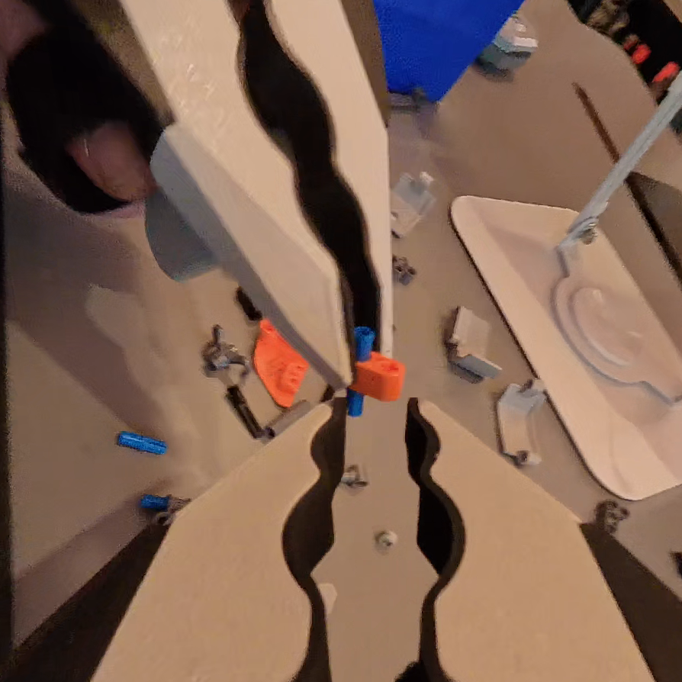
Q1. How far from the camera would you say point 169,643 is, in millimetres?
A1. approximately 70 mm

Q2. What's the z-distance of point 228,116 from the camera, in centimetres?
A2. approximately 14.7 cm

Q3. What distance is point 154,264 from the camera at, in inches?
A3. approximately 11.0 in

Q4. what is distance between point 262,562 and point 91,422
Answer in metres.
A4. approximately 0.159 m

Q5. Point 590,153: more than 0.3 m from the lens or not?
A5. yes

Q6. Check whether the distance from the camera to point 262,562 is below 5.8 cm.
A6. no

